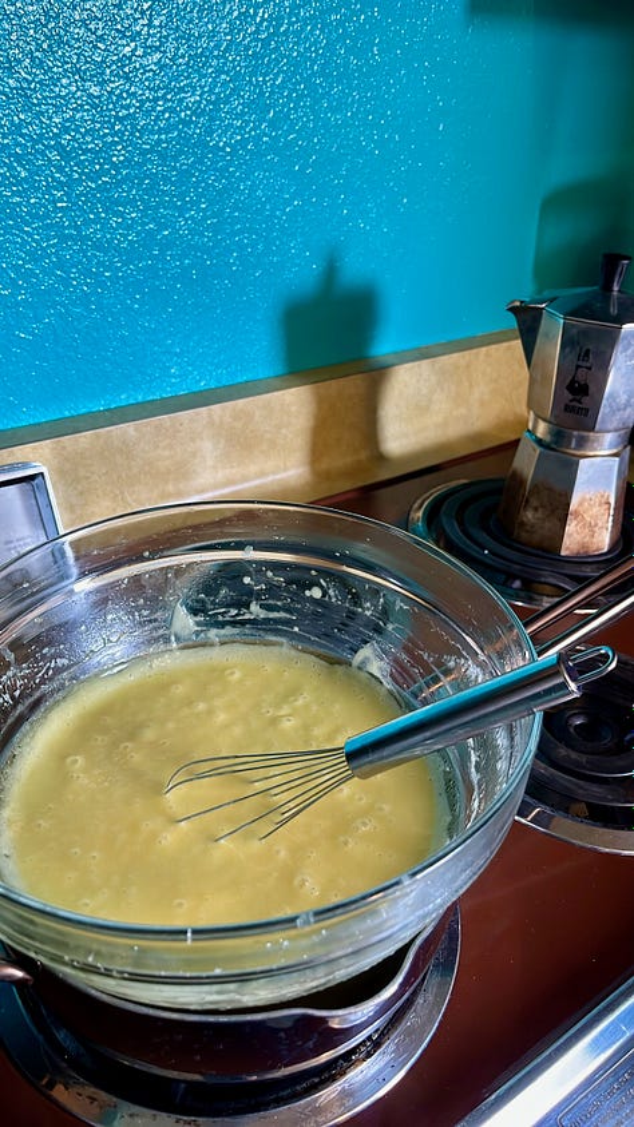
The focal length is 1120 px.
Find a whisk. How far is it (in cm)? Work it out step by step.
Position in the image: (395, 738)
Edge pixels: (178, 818), (615, 658)
Apparent size = √((615 - 178)² + (818 - 658)²) = 465 px
Actual size ≈ 20.0 cm
Depth = focal length · actual size / apparent size = 1120 · 20.0 / 465 = 48.2 cm
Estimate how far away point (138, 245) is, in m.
0.659
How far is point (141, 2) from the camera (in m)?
0.610
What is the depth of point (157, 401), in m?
0.710
